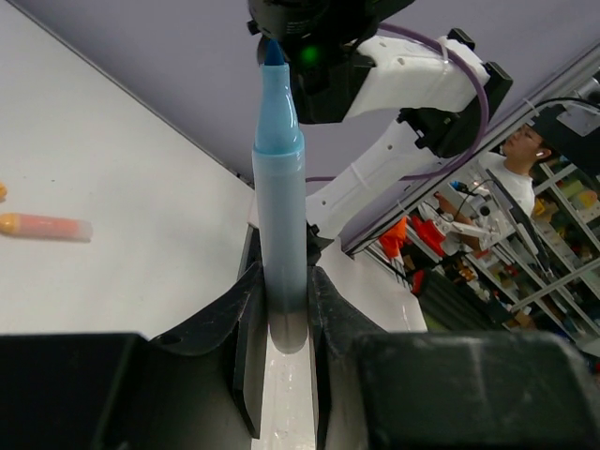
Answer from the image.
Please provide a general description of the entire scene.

A black gripper holds a light blue marker upright in the foreground, with a white surface behind it on which an orange-pink, pen-like object lies. A white and black robot arm with a purple cable extends across the upper part of the view. In the tilted background on the right, a person in a white shirt is visible near shelves filled with assorted items.

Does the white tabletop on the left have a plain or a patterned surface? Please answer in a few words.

A plain, unpatterned surface.

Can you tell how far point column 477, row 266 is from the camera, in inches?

171.9

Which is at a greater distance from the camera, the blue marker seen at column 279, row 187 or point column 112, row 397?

blue marker seen at column 279, row 187

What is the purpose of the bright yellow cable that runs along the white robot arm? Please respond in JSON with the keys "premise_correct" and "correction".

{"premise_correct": false, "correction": "The cable along the white robot arm is purple, not bright yellow."}

